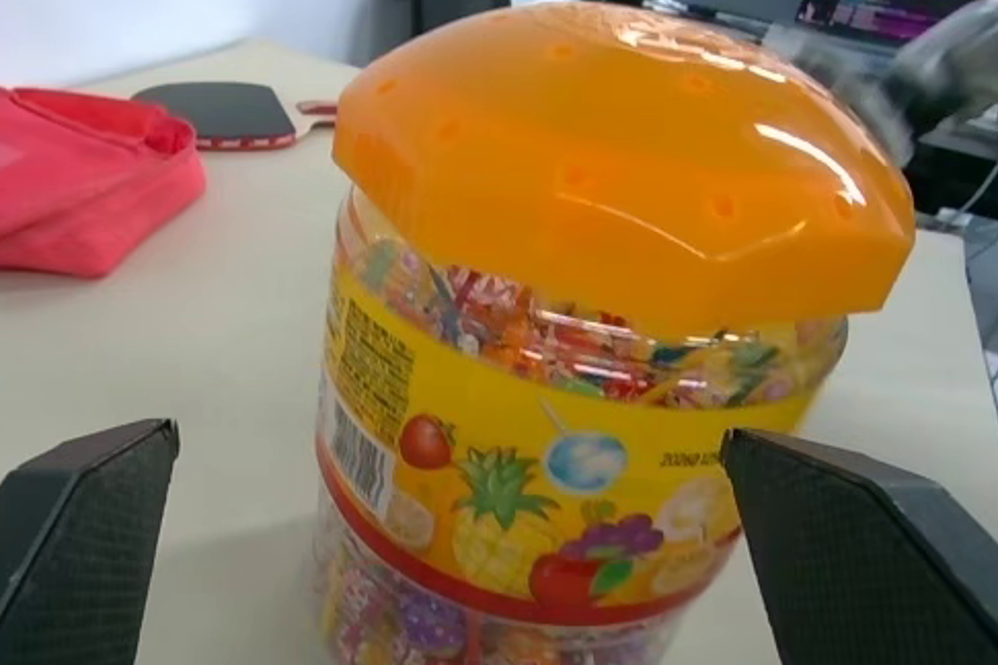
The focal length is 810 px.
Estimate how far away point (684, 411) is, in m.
0.15
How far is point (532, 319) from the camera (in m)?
0.15
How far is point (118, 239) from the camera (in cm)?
47.5
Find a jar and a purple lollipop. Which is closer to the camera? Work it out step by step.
Jar: pixel (617, 226), depth ~ 12.8 cm
Purple lollipop: pixel (434, 622), depth ~ 20.7 cm
Depths: 12.8 < 20.7
Answer: jar
